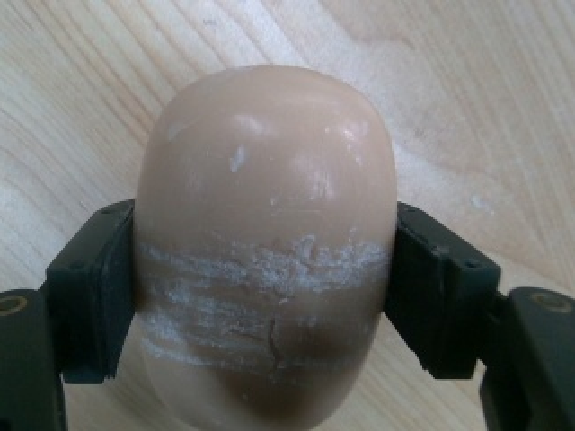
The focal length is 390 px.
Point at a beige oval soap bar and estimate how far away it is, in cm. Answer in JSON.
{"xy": [263, 218], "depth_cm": 6.6}
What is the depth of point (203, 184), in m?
0.067
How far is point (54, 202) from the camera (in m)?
0.126
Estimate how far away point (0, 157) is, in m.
0.122
